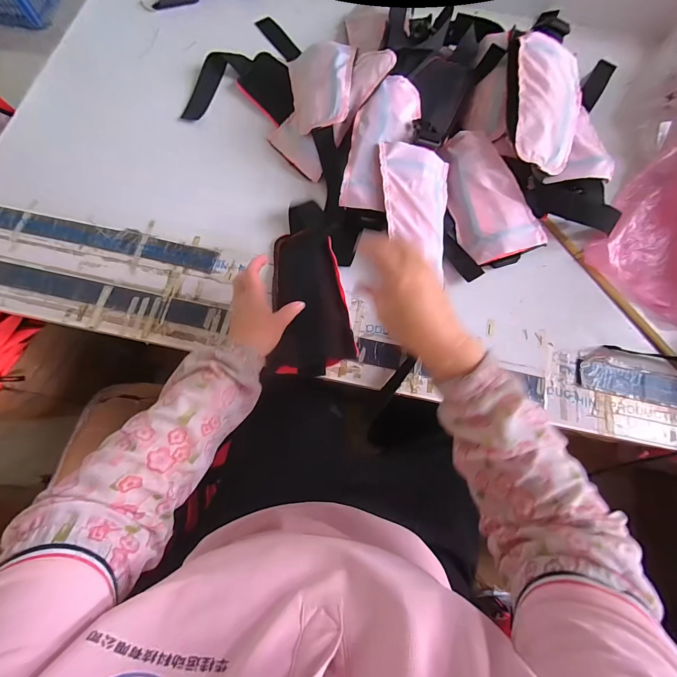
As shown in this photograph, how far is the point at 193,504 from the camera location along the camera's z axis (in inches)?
19.35

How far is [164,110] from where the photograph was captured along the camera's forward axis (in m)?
0.624

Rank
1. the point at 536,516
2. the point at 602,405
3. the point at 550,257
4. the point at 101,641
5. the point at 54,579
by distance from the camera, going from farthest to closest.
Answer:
the point at 550,257
the point at 602,405
the point at 536,516
the point at 54,579
the point at 101,641

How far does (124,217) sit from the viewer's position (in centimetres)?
55.9

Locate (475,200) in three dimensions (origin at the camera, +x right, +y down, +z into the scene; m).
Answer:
(0.230, -0.231, 0.546)

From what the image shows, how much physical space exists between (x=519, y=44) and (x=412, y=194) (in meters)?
0.338

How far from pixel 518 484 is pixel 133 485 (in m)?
0.339

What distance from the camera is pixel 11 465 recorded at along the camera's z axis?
1391 millimetres

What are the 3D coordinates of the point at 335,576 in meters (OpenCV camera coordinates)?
(-0.002, 0.186, 0.254)

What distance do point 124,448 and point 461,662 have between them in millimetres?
310

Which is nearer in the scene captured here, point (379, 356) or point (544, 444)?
point (544, 444)

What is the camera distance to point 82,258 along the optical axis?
0.542 metres

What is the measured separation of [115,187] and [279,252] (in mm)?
320

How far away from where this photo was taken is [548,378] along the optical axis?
499 millimetres

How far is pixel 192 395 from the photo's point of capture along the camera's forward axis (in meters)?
0.344

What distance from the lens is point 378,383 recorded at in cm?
48.7

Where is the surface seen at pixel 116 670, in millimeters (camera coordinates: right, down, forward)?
(-121, 181, 178)

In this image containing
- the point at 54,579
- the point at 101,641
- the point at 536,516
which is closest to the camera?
the point at 101,641

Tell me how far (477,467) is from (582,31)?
99.2 cm

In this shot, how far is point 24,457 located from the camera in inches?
55.63

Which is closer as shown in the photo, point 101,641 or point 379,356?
point 101,641

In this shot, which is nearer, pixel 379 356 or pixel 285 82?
pixel 379 356

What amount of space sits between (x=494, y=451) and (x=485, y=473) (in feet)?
0.123
